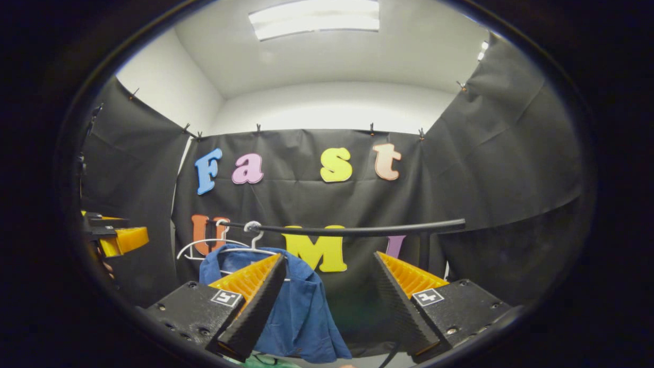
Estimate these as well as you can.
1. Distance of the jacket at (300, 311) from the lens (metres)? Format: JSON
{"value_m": 0.328}
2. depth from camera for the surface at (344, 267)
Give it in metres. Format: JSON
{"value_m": 0.797}
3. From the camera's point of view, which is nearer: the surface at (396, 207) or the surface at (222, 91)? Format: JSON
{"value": "surface at (396, 207)"}
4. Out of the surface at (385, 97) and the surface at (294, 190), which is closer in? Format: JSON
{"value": "surface at (294, 190)"}
